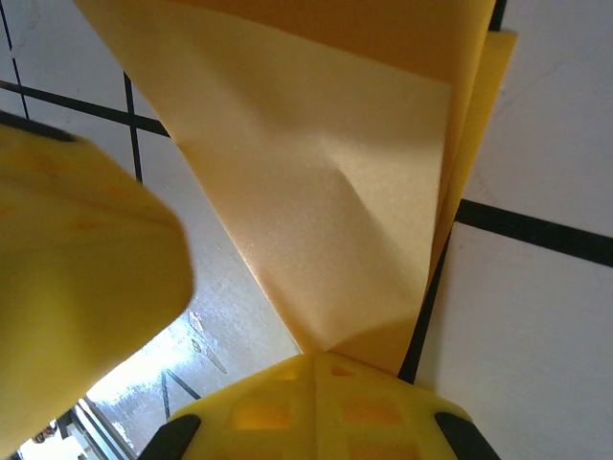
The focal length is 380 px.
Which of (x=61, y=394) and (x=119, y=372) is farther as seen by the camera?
(x=119, y=372)

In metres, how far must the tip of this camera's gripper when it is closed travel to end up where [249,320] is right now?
0.026

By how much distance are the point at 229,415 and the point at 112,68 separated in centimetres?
10.8

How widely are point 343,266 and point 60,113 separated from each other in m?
0.143

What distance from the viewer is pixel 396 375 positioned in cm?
7.7

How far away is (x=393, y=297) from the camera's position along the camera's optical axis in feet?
0.229

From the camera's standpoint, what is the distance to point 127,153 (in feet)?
0.411

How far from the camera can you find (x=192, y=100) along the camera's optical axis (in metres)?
0.083

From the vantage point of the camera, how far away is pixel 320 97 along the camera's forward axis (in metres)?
0.064

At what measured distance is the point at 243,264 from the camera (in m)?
0.102

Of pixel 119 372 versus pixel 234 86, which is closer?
pixel 234 86

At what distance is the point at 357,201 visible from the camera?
6.6 centimetres

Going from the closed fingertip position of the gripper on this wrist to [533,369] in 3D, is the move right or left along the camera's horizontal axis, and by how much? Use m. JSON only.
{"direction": "right", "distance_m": 0.035}

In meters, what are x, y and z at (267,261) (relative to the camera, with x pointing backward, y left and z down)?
(-0.088, 0.009, 0.006)

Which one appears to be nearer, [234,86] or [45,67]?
[234,86]

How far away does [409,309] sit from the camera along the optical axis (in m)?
0.069

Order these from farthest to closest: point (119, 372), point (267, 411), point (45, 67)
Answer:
1. point (119, 372)
2. point (45, 67)
3. point (267, 411)

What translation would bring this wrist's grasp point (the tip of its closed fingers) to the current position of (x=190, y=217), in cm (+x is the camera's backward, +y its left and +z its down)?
(-1.9, 3.6, -3.9)

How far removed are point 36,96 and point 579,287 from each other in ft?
0.664

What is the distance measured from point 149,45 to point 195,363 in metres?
0.105

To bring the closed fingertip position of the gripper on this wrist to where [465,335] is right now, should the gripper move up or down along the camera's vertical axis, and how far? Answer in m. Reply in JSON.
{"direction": "up", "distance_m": 0.016}

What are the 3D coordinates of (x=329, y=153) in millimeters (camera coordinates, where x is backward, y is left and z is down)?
(-66, -4, -14)

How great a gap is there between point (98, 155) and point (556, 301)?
8.4cm

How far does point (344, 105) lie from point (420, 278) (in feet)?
0.105

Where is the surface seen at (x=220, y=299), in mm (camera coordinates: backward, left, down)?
(-114, 26, 20)

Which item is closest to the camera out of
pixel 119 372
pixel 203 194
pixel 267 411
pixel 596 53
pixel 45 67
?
pixel 596 53

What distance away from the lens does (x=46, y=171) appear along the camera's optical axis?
0.062 m
